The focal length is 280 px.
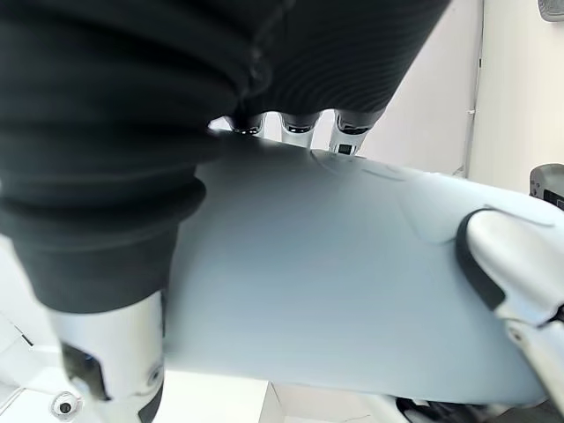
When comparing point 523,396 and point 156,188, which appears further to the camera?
point 523,396

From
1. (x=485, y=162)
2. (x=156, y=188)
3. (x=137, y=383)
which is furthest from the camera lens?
(x=485, y=162)

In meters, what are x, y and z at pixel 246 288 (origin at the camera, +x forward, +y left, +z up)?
(0.087, 0.007, -0.020)

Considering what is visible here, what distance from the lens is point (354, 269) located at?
0.294 feet

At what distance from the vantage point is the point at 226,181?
87 millimetres

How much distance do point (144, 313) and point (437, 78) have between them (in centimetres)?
69.7

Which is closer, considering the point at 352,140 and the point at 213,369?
the point at 213,369

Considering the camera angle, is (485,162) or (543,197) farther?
(485,162)

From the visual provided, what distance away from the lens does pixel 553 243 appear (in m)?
0.079

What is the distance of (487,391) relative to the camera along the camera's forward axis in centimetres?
9.3

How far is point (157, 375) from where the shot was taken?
8.0 centimetres

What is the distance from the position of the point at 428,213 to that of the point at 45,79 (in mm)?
105

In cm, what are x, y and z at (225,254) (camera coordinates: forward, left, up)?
(8.6, 1.3, -0.9)

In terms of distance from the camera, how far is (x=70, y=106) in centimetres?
4.3

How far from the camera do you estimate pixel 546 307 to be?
7.1 cm

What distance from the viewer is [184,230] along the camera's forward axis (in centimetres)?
8.4

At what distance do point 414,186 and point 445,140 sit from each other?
25.47 inches

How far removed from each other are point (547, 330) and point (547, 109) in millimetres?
468

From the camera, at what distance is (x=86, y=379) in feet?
0.217

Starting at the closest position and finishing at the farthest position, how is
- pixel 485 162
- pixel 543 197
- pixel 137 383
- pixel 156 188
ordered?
pixel 156 188
pixel 137 383
pixel 543 197
pixel 485 162

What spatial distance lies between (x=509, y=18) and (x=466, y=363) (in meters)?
0.620

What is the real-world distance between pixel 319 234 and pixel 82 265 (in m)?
0.065

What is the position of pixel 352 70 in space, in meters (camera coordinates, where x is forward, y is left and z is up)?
(0.066, -0.020, 0.038)
